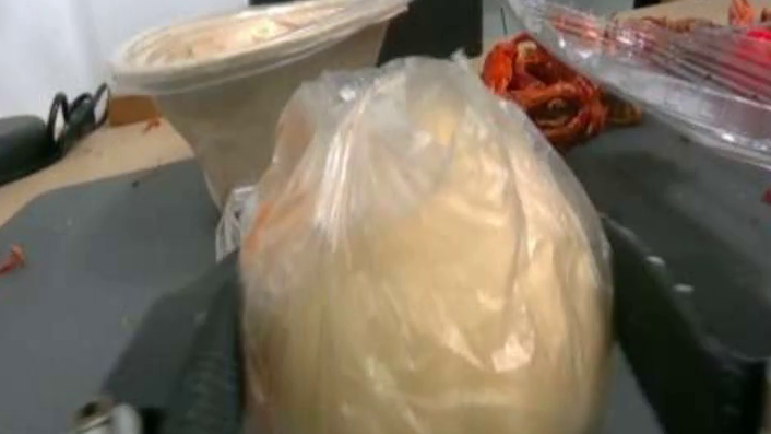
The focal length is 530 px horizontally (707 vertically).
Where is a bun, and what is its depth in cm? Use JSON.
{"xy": [424, 307], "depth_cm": 10.0}
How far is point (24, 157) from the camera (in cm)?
42.5
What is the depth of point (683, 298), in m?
0.098
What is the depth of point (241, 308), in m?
0.118
